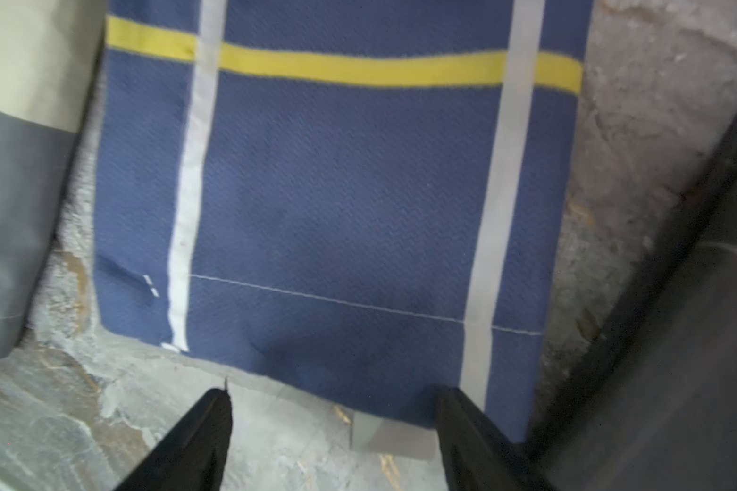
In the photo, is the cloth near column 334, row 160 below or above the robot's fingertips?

Above.

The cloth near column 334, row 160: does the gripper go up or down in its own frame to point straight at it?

Up.

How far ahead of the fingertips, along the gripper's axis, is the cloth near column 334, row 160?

35 millimeters.

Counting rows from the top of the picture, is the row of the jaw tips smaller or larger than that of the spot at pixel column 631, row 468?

Smaller.

